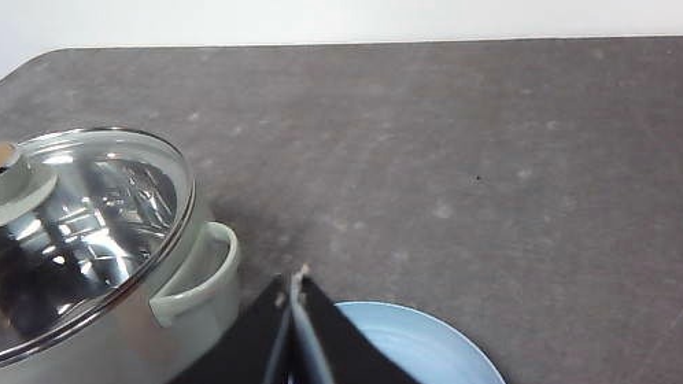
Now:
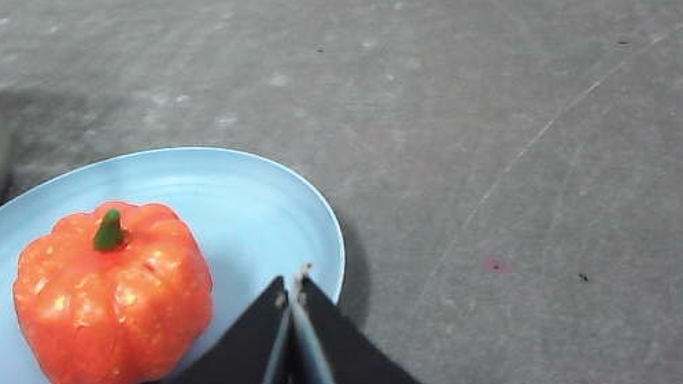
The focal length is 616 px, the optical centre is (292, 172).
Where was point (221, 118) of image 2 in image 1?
[396, 252]
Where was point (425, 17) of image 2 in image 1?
[578, 143]
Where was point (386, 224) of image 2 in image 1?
out of view
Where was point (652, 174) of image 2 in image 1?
out of view
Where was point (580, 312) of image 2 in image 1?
out of view
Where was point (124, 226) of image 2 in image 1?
out of view
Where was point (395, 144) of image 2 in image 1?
[555, 302]
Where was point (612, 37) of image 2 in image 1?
out of view
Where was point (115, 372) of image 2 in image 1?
out of view
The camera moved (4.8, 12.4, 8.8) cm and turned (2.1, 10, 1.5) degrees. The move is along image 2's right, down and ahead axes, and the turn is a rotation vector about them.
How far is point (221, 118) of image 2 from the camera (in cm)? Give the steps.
Same point in image 1: (396, 252)
Lens distortion: small
With the camera's turn undone = (396, 252) rotated by (-2.1, -10, -1.5) degrees = (290, 272)
Disparity in y = 272 − 118 = 154 px
Pixels from centre = 272 − 172 = 100 px
Depth = (focal length × move down − pixels from centre × move ahead) ÷ disparity = (616 × 12.4 − 100 × 8.8) ÷ 154 = (7638.4 − 880) ÷ 154 = 6758.4 ÷ 154 = 43.9 cm
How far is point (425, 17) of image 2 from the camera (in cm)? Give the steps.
Same point in image 1: (578, 143)
Lens distortion: small
With the camera's turn undone = (578, 143) rotated by (-2.1, -10, -1.5) degrees = (455, 161)
Disparity in y = 161 − 17 = 144 px
Pixels from centre = 161 − 172 = -11 px
Depth = (focal length × move down − pixels from centre × move ahead) ÷ disparity = (616 × 12.4 − (-11) × 8.8) ÷ 144 = (7638.4 − (-96.8)) ÷ 144 = 7735.2 ÷ 144 = 53.7 cm
